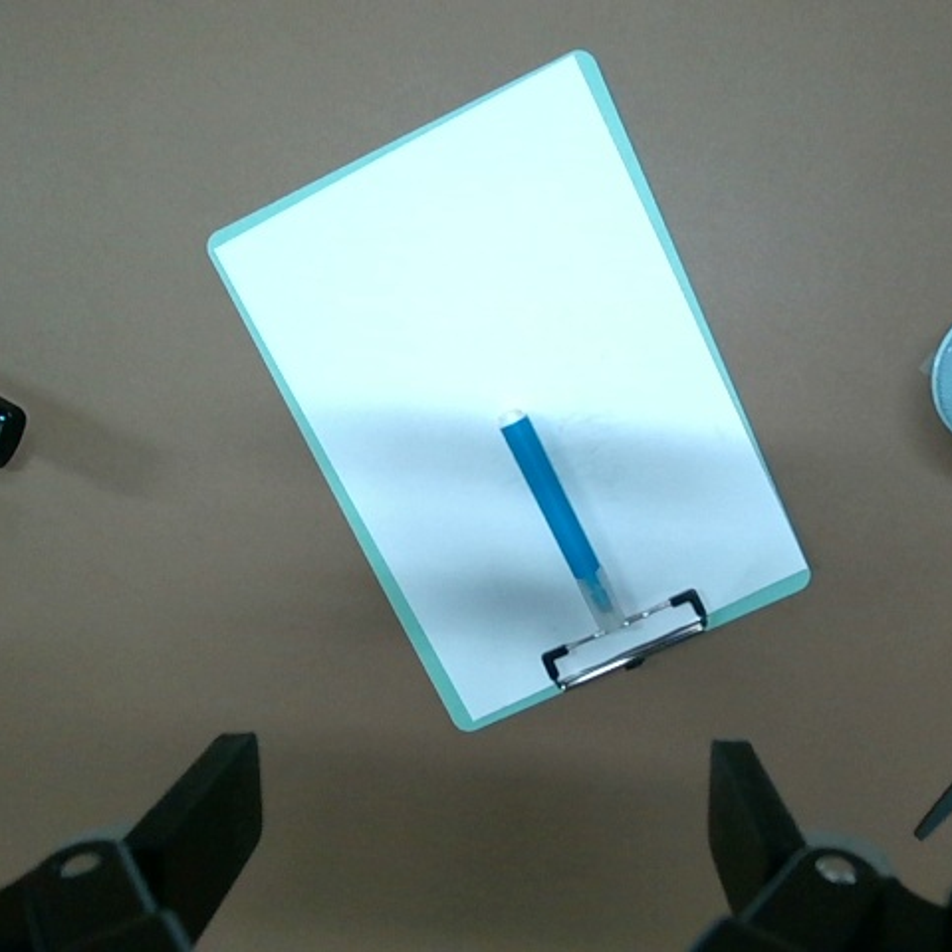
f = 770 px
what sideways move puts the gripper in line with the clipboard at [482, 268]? left: 18 millimeters
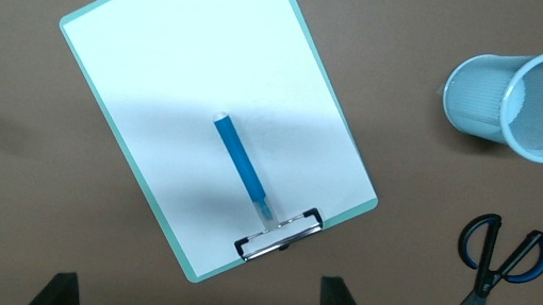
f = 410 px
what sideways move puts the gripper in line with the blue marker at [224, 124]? right: 7 millimeters
